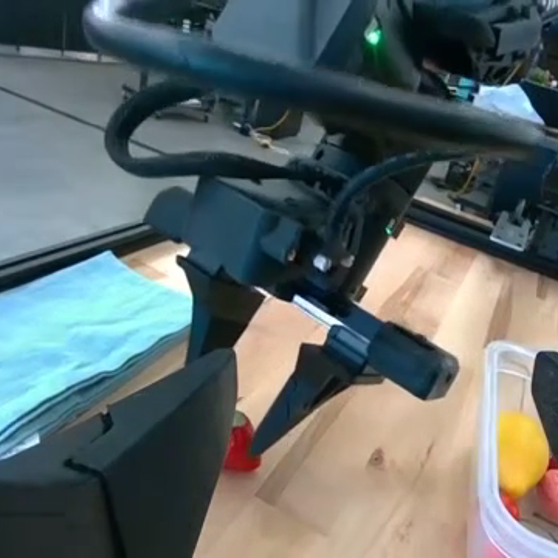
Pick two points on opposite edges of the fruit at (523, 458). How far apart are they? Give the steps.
Real span ≈ 4.8 cm
Opposite edges: (523, 414), (523, 493)
Span in the image = 493 - 414 = 79 px
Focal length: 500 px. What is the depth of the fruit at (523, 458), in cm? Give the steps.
Depth = focal length · real span / span in the image = 500 · 4.8 / 79 = 30.4 cm
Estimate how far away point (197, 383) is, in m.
0.086
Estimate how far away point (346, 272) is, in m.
0.232
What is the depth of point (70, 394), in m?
0.284
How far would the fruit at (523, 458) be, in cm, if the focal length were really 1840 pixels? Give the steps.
Depth = focal length · real span / span in the image = 1840 · 4.8 / 79 = 111.8 cm
